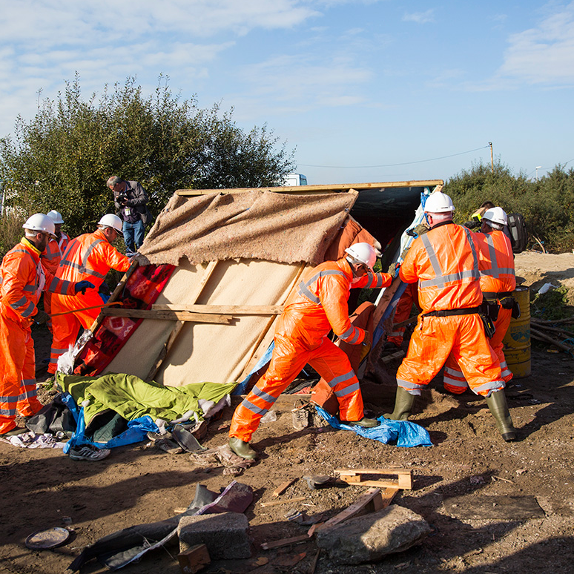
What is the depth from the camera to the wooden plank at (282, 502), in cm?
387.1
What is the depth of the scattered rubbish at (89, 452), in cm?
493.8
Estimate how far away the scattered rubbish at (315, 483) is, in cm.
402.7
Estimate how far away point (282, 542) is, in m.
3.332
